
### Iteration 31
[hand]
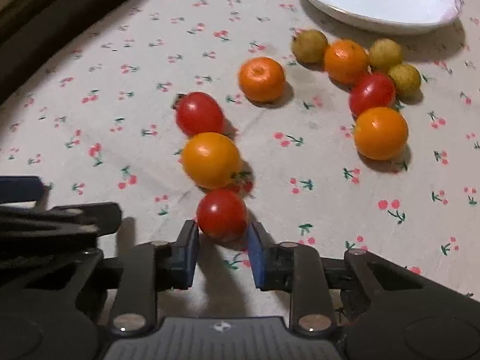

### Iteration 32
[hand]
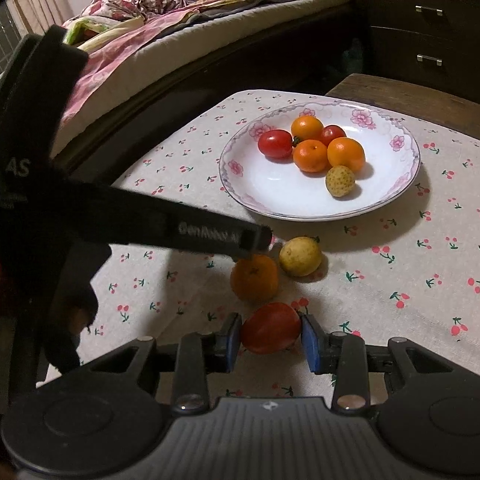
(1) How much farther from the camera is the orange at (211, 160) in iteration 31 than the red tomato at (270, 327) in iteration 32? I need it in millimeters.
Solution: 41
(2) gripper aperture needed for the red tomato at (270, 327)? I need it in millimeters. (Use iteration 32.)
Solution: 33
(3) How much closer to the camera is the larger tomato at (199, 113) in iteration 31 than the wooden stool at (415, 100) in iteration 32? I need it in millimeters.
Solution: 141
